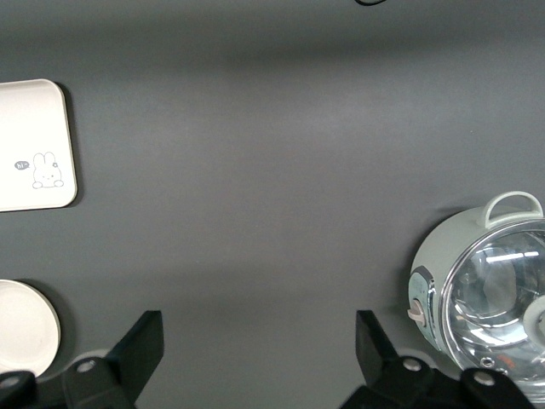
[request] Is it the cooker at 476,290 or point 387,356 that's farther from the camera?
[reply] The cooker at 476,290 is further away.
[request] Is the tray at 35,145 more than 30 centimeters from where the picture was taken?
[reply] yep
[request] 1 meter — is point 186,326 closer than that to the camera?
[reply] yep
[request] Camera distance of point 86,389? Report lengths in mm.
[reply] Estimated at 96 millimeters.
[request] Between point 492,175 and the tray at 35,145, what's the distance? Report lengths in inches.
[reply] It comes to 31.0 inches.
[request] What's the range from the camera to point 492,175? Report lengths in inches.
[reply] Point 492,175 sits about 20.9 inches away.
